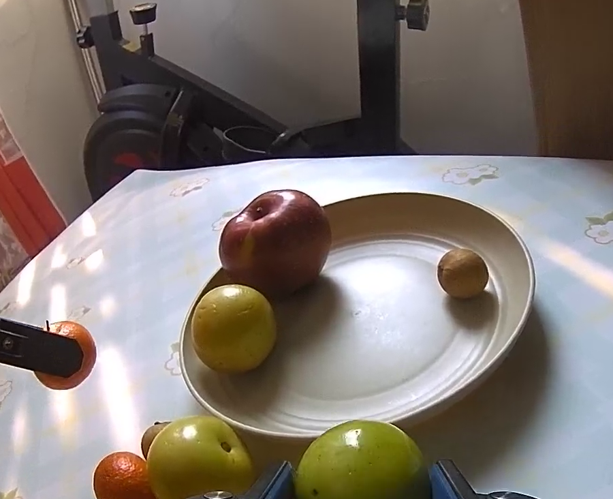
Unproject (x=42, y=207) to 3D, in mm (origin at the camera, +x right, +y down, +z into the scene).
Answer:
(-507, -102, 890)

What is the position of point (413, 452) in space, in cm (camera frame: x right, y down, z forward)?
(2.8, 5.3, 12.5)

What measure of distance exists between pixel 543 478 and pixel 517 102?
951 millimetres

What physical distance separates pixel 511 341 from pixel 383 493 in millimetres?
112

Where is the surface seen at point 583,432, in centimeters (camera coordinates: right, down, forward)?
(11.5, 7.2, 17.9)

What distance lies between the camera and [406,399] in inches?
8.67

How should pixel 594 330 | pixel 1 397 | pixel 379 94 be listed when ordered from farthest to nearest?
pixel 379 94 → pixel 1 397 → pixel 594 330

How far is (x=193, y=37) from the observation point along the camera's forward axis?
1.201m

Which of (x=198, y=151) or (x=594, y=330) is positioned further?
(x=198, y=151)

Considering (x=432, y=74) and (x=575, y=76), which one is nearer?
(x=575, y=76)

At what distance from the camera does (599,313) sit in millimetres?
230

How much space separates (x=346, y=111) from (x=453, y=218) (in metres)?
0.895

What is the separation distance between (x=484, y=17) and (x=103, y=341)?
89.8cm

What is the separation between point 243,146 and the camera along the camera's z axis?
2.576 ft

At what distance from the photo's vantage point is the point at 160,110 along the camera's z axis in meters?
0.986

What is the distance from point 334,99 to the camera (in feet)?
3.763

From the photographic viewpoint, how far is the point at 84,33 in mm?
951

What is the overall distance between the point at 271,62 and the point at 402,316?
1023mm

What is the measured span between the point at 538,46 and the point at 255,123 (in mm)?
623

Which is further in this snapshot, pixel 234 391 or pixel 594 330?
pixel 234 391

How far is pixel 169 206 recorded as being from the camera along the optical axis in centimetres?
52.7

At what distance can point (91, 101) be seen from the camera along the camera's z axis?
1.338 metres

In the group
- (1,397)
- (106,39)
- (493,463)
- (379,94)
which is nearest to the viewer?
(493,463)
